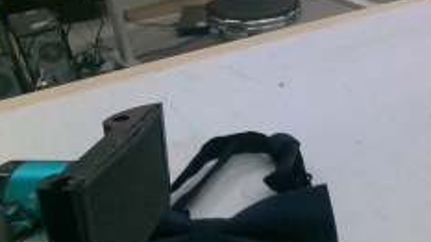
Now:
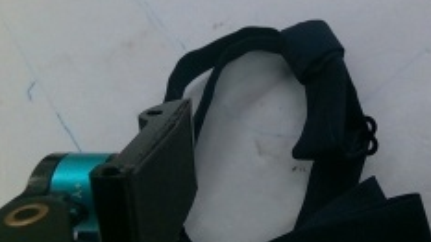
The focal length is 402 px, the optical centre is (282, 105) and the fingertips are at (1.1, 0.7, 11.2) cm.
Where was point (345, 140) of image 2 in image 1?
[292, 174]
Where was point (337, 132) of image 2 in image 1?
[287, 169]
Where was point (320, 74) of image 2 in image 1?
[285, 152]
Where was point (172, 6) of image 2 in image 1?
[208, 131]
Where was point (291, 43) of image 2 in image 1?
[271, 139]
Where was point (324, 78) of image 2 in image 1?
[286, 153]
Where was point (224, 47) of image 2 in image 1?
[232, 139]
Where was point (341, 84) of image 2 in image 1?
[294, 154]
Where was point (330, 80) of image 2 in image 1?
[289, 153]
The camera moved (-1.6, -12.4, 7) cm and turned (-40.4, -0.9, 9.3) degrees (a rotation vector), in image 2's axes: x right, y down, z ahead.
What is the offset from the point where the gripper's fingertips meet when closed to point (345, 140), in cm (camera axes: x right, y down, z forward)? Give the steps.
Match in image 1: (292, 174)
Lens distortion: small
With the camera's turn undone = (292, 174) rotated by (40.4, 0.9, -9.3) degrees = (287, -136)
Parallax in y = -136 − 140 = -276 px
Pixels from centre = -136 − 105 = -241 px
Depth = (focal length × move down − pixels from centre × move ahead) ÷ parallax = (402 × (-12.4) − (-241) × 7) ÷ (-276) = (-4984.8 − (-1687)) ÷ (-276) = -3297.8 ÷ (-276) = 11.9 cm
Right of the camera = (x − centre x) × depth ÷ focal length = (345 − 282) × 11.9 ÷ 402 = 1.9 cm
Down from the camera = (y − centre y) × depth ÷ focal length = (140 − 105) × 11.9 ÷ 402 = 1.0 cm
From the fingertips = (right, down, depth) − fingertips = (1.9, 1.0, 11.9) − (1.1, 0.7, 11.2) = (0.8, 0.3, 0.7) cm
Between the fingers? maybe
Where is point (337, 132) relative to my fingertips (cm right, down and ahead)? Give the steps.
Match in image 1: (287, 169)
Lens distortion: small
With the camera's turn undone = (287, 169) rotated by (40.4, 0.9, -9.3) degrees = (280, -141)
Parallax in y = -141 − 132 = -273 px
Pixels from centre = -141 − 105 = -246 px
Depth = (focal length × move down − pixels from centre × move ahead) ÷ parallax = (402 × (-12.4) − (-246) × 7) ÷ (-273) = (-4984.8 − (-1722)) ÷ (-273) = -3262.8 ÷ (-273) = 12.0 cm
Right of the camera = (x − centre x) × depth ÷ focal length = (337 − 282) × 12.0 ÷ 402 = 1.6 cm
Down from the camera = (y − centre y) × depth ÷ focal length = (132 − 105) × 12.0 ÷ 402 = 0.8 cm
From the fingertips = (right, down, depth) − fingertips = (1.6, 0.8, 12.0) − (1.1, 0.7, 11.2) = (0.5, 0.1, 0.8) cm
Between the fingers? maybe
